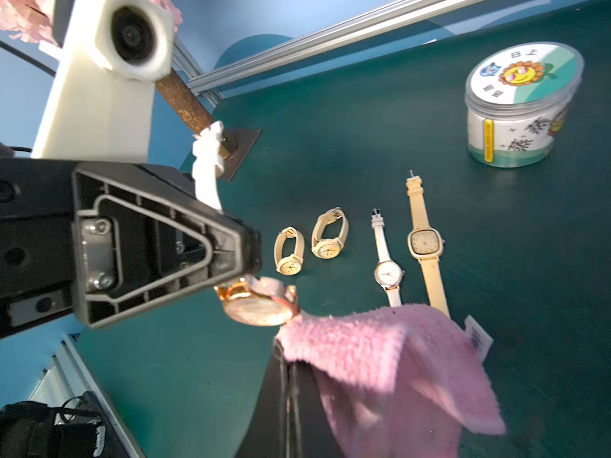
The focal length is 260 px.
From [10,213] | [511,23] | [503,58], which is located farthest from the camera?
[511,23]

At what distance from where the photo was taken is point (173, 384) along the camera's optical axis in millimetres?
382

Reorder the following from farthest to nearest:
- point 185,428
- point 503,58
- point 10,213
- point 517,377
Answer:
point 185,428
point 503,58
point 517,377
point 10,213

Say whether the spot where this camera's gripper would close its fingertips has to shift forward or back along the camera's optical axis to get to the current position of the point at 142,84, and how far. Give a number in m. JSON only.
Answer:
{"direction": "forward", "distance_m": 0.018}

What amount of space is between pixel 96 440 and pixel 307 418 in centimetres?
49.7

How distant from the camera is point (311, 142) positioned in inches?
19.86

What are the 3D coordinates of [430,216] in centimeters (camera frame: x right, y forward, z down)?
(15.3, 33.4, -1.6)

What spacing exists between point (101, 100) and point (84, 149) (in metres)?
0.02

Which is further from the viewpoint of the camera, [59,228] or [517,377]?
[517,377]

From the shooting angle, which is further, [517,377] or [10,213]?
[517,377]

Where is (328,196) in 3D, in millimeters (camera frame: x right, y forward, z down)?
(36, 419, -51)

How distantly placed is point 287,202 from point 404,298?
0.784ft

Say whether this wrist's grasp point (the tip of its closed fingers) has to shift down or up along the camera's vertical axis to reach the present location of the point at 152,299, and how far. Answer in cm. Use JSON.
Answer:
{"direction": "up", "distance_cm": 1.8}

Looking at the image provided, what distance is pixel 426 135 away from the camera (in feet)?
1.29

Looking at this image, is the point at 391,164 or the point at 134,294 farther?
the point at 391,164

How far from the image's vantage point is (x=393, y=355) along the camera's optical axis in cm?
8.2

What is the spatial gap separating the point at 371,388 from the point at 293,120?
22.12 inches

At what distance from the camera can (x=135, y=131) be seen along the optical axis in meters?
0.12

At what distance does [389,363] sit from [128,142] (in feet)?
0.46

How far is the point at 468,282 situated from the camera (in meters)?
0.28

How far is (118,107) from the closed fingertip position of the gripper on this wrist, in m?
0.13

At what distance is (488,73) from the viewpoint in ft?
0.93

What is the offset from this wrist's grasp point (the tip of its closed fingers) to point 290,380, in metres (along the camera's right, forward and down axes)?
(0.003, -0.016, -0.002)

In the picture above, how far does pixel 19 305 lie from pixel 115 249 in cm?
3.9

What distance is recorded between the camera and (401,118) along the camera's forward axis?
429 mm

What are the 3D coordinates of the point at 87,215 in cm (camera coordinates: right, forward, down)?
(-9.3, 10.1, -0.6)

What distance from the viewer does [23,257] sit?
0.300 ft
